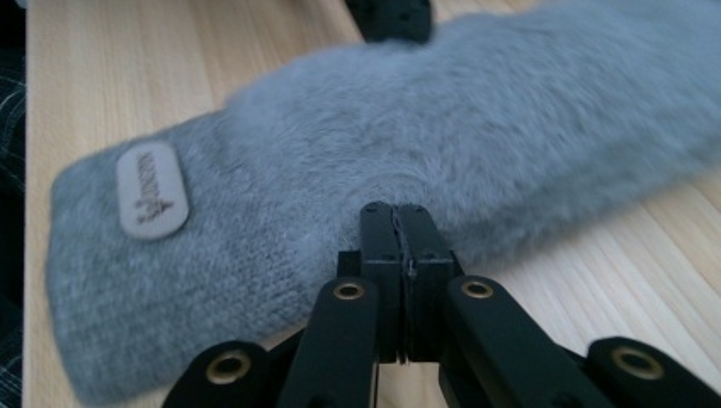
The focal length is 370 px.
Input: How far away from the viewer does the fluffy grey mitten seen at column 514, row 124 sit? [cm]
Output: 11.2 cm
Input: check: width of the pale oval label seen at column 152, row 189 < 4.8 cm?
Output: Yep
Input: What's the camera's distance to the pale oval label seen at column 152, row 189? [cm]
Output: 12.4 cm
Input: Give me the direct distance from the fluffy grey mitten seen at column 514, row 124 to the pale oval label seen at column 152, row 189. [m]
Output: 0.119 m
